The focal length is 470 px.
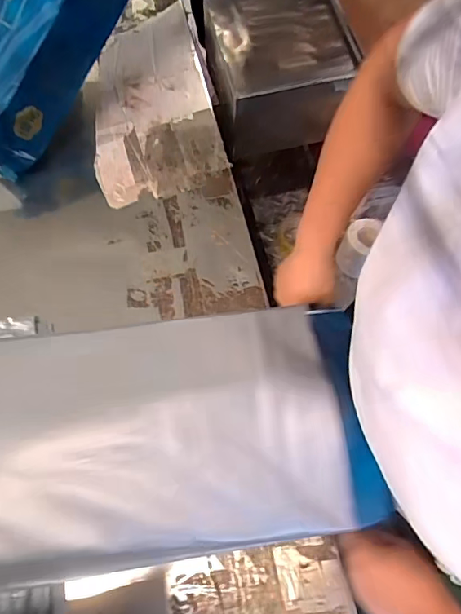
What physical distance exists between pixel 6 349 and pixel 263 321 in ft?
0.946

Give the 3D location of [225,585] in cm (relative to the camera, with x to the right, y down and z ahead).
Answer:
(-0.7, 31.1, 54.6)

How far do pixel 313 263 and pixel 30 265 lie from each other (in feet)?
1.307

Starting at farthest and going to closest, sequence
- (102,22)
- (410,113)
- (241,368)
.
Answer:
(102,22) > (241,368) > (410,113)

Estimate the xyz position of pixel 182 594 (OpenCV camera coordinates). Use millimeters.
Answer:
(-55, 319, 541)

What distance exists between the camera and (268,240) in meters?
1.018

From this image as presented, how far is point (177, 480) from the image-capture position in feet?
1.520

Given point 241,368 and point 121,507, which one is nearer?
point 121,507

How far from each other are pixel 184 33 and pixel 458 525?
903 mm

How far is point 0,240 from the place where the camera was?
26.36 inches

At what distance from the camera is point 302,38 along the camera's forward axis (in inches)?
29.00

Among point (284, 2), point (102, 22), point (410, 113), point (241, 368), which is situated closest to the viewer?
point (410, 113)

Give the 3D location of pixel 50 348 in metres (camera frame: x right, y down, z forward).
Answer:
(-0.200, 0.046, 0.519)

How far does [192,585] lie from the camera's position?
544 mm

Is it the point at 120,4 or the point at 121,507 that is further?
the point at 120,4

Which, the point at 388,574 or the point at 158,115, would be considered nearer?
the point at 388,574

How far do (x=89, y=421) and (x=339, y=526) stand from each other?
26.3 centimetres

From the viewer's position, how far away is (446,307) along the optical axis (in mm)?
287

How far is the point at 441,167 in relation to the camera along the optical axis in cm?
29.1

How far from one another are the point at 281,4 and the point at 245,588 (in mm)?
835

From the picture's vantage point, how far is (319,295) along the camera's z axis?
56.7cm

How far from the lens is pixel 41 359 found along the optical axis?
513 millimetres

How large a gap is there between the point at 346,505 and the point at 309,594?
0.498ft
